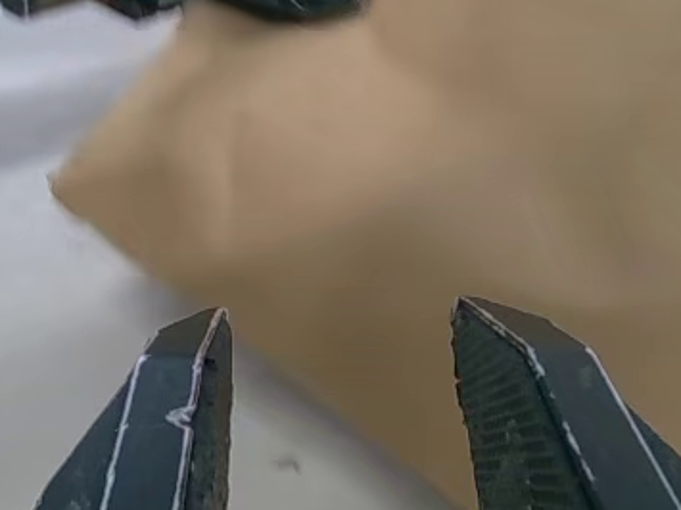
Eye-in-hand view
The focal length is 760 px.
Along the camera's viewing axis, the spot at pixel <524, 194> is 16.6 centimetres out.
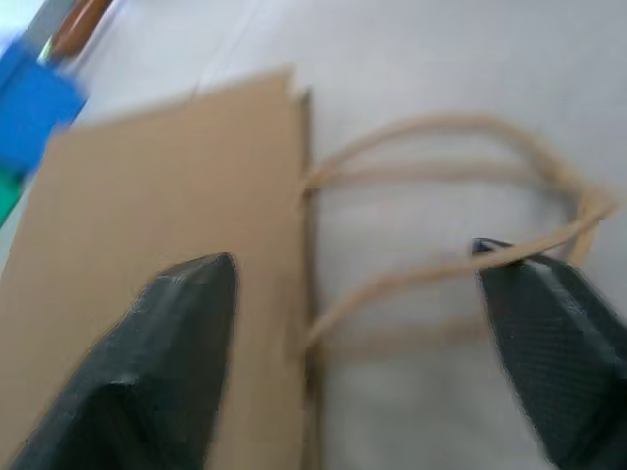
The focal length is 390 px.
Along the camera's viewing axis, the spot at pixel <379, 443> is 10.6 centimetres out.
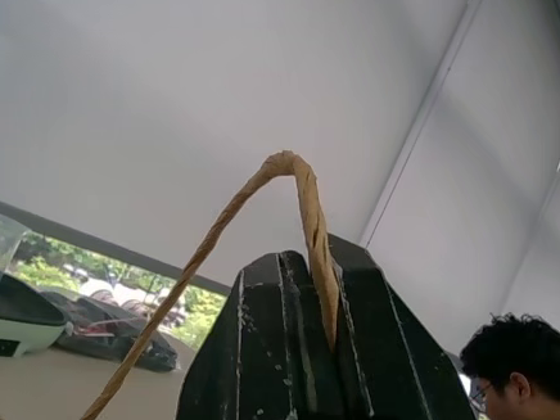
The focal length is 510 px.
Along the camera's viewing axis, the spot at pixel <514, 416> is 101.5 centimetres out.
